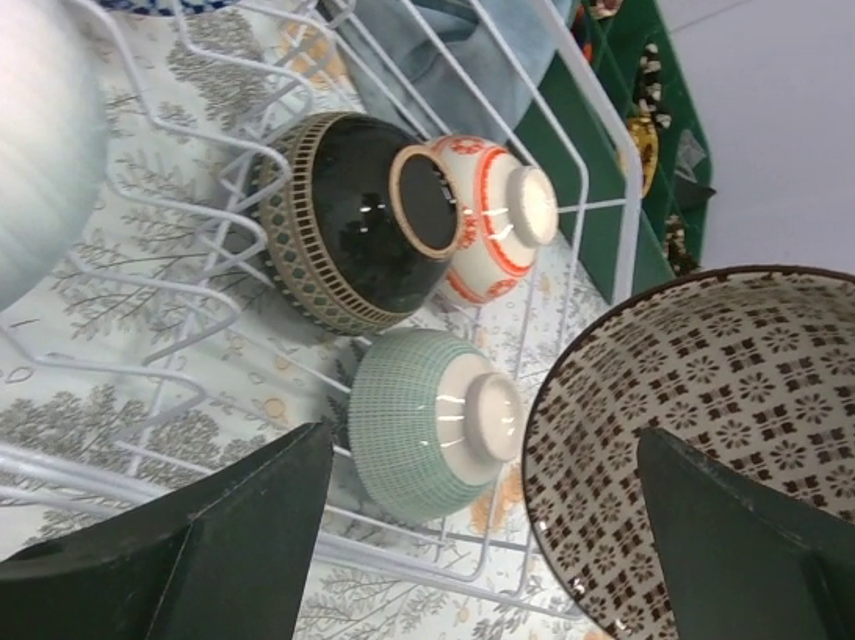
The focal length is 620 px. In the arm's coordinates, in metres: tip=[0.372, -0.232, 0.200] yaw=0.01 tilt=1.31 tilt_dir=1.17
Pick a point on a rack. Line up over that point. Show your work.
Rack: at (176, 355)
Going straight down, the gripper lands at: (120, 459)
Error right in the image ~ 0.016 m
Error up in the image ~ 0.046 m
Image right, in the arm's axes = (cos(yaw), sin(yaw)) = (cos(0.01), sin(0.01)) = (1.000, 0.010)
Image up, in the arm's axes = (-sin(yaw), cos(yaw)) = (-0.010, 1.000)
Move = error right * image right + error up * image up = 0.016 * (1.000, 0.010) + 0.046 * (-0.010, 1.000) = (0.016, 0.046) m
Target = tip + move = (0.372, -0.232) + (0.016, 0.046) = (0.388, -0.186) m
Distance to move = sqrt(0.016**2 + 0.046**2) = 0.049 m
Lined up before moving (within 0.02 m)? 0.049 >= 0.02, so no
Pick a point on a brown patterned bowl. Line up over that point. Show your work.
Brown patterned bowl: at (822, 384)
Going straight down, the gripper lands at: (120, 459)
Error right in the image ~ 0.072 m
Error up in the image ~ 0.018 m
Image right, in the arm's axes = (cos(yaw), sin(yaw)) = (cos(0.01), sin(0.01)) = (1.000, 0.010)
Image up, in the arm's axes = (-sin(yaw), cos(yaw)) = (-0.010, 1.000)
Move = error right * image right + error up * image up = 0.072 * (1.000, 0.010) + 0.018 * (-0.010, 1.000) = (0.072, 0.019) m
Target = tip + move = (0.372, -0.232) + (0.072, 0.019) = (0.444, -0.213) m
Distance to move = sqrt(0.072**2 + 0.019**2) = 0.074 m
Lined up before moving (within 0.02 m)? 0.074 >= 0.02, so no
